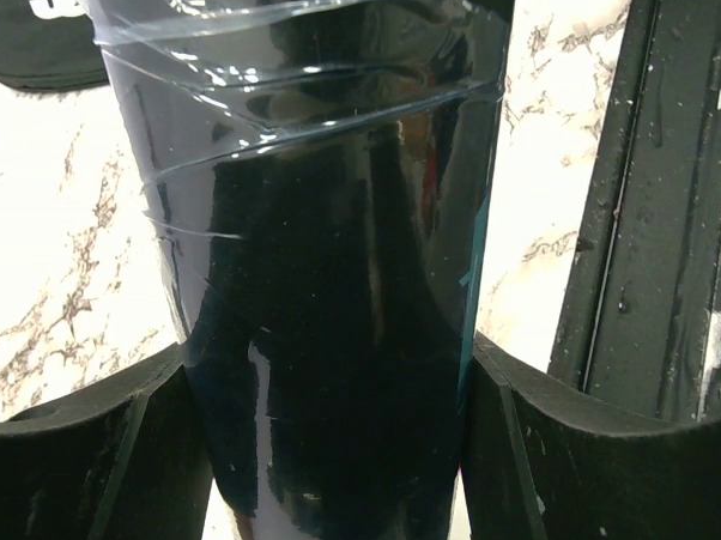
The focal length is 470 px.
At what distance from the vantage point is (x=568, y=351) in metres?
0.305

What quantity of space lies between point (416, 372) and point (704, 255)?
11.77 inches

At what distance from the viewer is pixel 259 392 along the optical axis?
3.52 inches

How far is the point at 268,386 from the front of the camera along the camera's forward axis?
88mm

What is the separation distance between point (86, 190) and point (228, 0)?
448 millimetres

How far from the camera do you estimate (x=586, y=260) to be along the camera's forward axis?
319mm

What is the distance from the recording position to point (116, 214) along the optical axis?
0.423m

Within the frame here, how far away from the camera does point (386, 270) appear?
80 mm

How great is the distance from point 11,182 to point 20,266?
0.322 feet

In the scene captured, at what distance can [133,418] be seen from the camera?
0.238ft

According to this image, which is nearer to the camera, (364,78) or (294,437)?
(364,78)

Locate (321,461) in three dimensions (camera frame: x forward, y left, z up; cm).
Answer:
(9.4, 0.8, -3.9)

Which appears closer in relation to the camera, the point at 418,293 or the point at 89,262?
the point at 418,293

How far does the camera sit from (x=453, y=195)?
0.080m

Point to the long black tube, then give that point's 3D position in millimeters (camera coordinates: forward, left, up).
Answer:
(322, 218), at (75, 6, 8)

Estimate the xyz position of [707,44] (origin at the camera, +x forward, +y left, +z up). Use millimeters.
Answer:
(341, -255, 166)

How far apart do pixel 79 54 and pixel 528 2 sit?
1.425 feet

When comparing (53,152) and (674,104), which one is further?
(53,152)
